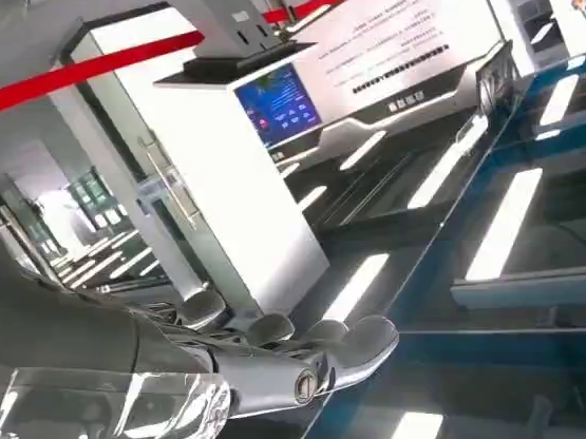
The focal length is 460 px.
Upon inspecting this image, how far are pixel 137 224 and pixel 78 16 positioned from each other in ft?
5.376

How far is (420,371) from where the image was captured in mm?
2437

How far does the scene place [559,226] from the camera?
3.243 metres

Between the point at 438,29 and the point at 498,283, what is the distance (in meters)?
4.680

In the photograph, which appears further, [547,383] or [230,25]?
[547,383]

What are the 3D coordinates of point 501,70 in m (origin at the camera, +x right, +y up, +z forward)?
(2.182, 1.574, 4.798)

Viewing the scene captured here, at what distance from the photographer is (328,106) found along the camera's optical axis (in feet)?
23.242

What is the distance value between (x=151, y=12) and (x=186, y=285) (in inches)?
86.97

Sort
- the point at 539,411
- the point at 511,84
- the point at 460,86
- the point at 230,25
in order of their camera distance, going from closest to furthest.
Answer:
the point at 230,25, the point at 539,411, the point at 511,84, the point at 460,86

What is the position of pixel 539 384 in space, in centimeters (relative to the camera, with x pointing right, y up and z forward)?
(110.7, -74.5, 208.4)

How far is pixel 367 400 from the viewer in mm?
2415

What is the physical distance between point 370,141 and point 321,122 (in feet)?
3.012

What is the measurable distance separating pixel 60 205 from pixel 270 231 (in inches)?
102.33

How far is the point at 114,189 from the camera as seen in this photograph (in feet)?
12.443

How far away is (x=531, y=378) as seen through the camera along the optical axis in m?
2.128

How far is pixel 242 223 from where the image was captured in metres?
3.555

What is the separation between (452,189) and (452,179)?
0.573 feet

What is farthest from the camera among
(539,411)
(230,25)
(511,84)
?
(511,84)

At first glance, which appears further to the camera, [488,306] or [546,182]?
[546,182]

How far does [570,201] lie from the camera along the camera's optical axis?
340.5cm

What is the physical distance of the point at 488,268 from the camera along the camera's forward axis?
2.707 m

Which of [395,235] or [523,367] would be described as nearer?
[523,367]

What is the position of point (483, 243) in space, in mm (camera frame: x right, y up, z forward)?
(1209, -150, 2937)
